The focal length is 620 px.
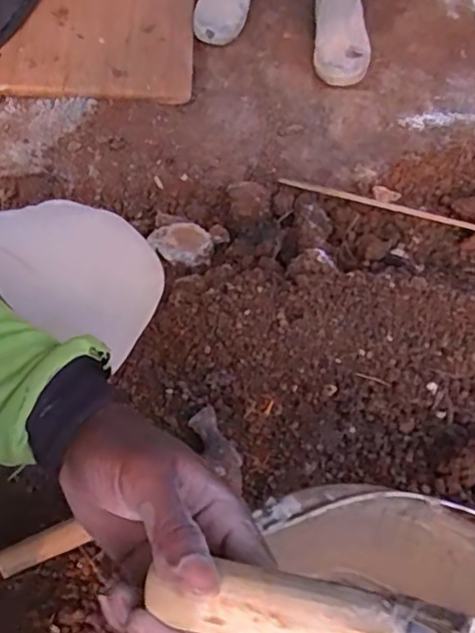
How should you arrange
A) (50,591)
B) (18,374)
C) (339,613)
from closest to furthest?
(339,613) < (18,374) < (50,591)

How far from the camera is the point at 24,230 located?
48.3 centimetres

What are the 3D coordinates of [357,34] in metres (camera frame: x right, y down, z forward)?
(0.216, -0.518, 1.138)

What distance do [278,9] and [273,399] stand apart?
94.2 cm

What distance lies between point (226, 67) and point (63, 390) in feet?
3.254

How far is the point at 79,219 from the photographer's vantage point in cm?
51.8

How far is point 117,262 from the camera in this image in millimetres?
488

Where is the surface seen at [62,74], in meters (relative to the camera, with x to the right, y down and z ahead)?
(-0.332, -0.461, 1.111)

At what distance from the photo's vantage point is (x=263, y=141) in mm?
1132

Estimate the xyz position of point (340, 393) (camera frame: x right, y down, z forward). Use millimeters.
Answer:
(115, 87, 746)

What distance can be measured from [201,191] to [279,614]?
87.8 centimetres

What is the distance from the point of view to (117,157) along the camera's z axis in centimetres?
108.5

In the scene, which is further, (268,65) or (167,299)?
(268,65)

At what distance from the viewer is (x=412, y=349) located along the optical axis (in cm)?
80.0

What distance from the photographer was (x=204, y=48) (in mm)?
1181

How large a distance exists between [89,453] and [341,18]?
105.6 cm

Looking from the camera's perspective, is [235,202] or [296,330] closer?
[296,330]

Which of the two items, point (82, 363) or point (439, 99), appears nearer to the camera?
point (82, 363)

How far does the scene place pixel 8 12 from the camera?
43.55 inches

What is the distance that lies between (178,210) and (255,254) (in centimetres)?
20.1

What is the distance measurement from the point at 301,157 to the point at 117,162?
33.5 centimetres

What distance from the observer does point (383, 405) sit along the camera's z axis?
2.462 feet

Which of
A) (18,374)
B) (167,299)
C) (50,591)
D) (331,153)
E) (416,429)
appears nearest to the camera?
(18,374)
